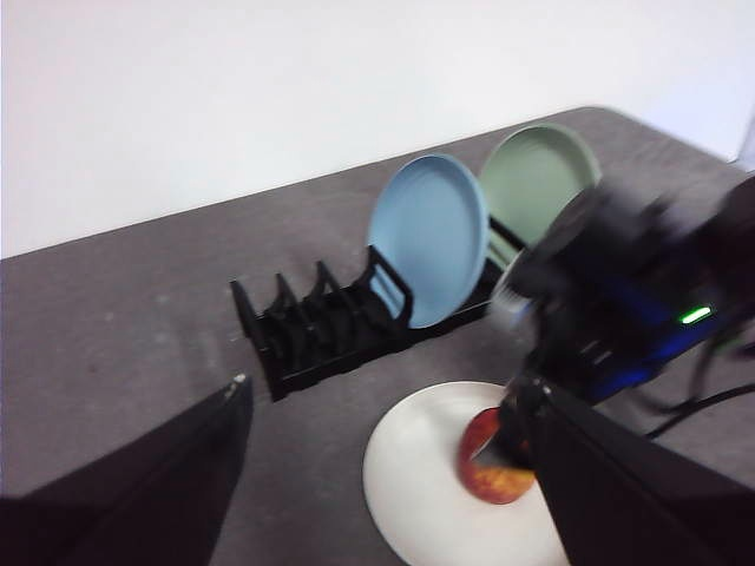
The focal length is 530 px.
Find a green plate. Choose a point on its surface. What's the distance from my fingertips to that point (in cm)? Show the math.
Where the fingertips would meet: at (386, 391), depth ≈ 13.3 cm
Green plate: at (544, 164), depth ≈ 66.0 cm
Forward = object depth - fingertip depth = 66.0 - 13.3 = 52.7 cm
Right of the fingertips ≈ 19.4 cm
Down from the fingertips ≈ -17.4 cm
Straight-line distance = √(forward² + right² + down²) = √(52.7² + 19.4² + (-17.4)²) = 58.8 cm
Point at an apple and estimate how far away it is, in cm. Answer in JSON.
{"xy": [493, 484], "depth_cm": 45.0}
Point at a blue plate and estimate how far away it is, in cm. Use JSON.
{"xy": [428, 226], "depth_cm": 63.2}
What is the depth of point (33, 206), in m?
0.75
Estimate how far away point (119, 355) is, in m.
0.62
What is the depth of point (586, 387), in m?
0.35
